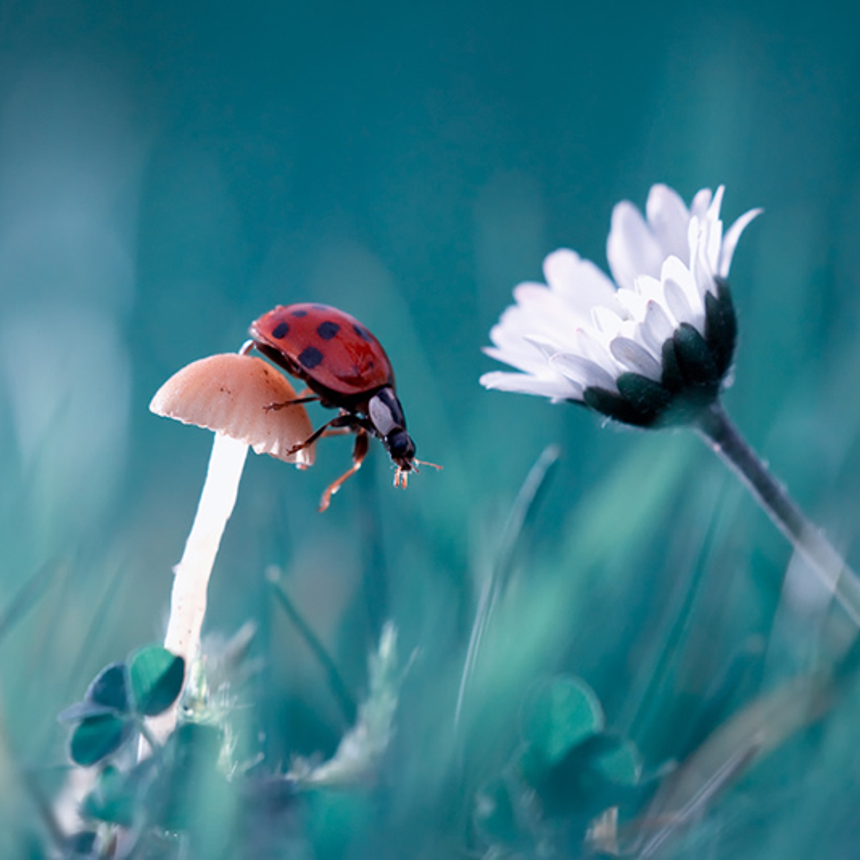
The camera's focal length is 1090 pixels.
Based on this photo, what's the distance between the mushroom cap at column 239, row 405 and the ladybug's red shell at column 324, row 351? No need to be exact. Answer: Roughly 1cm
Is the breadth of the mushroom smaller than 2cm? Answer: Yes
